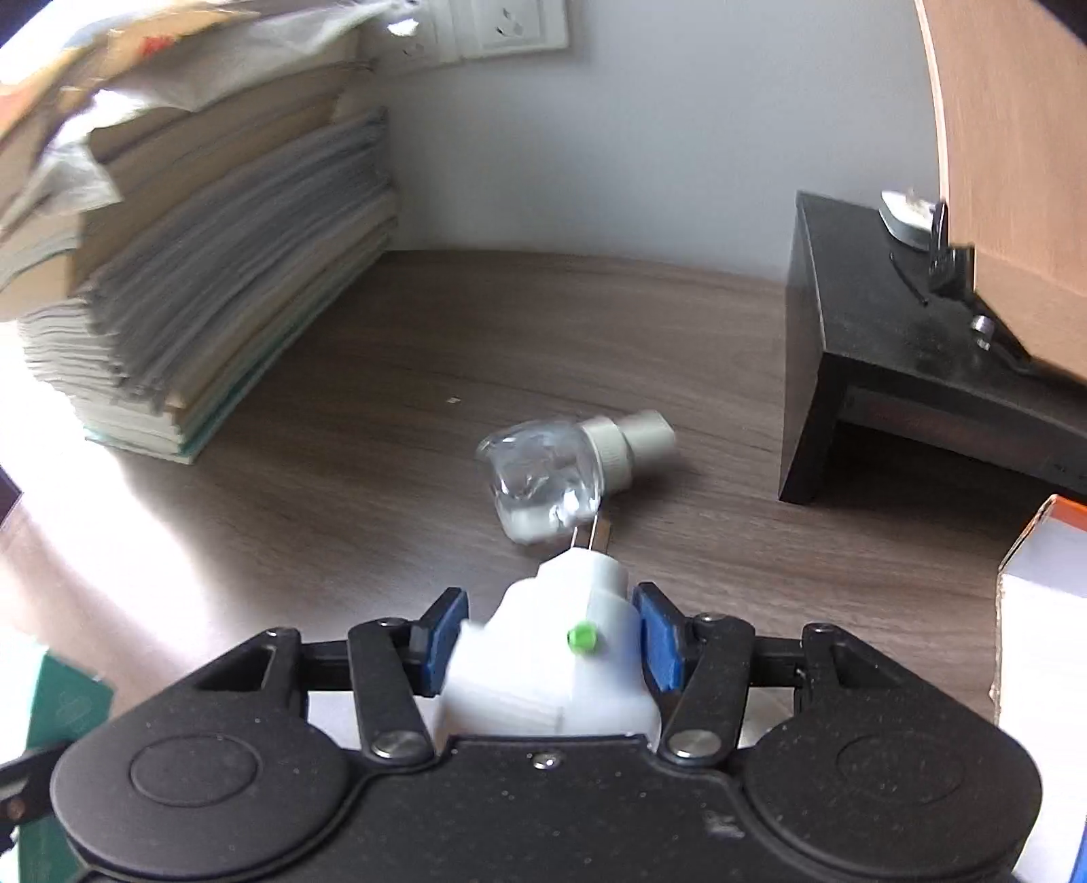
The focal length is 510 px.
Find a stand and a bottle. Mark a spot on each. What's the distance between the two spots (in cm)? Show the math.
Stand: pixel (904, 354), depth ≈ 13.7 cm
Bottle: pixel (551, 476), depth ≈ 18.4 cm
Offset in the image plane ≈ 12.7 cm
Depth offset = 18.4 − 13.7 = 4.7 cm
Distance = √(offset in the image plane² + depth offset²) = √(12.7² + 4.7²) = 13.5 cm
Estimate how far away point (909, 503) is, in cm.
18.5
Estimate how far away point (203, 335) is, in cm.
24.0
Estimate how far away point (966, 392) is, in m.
0.124
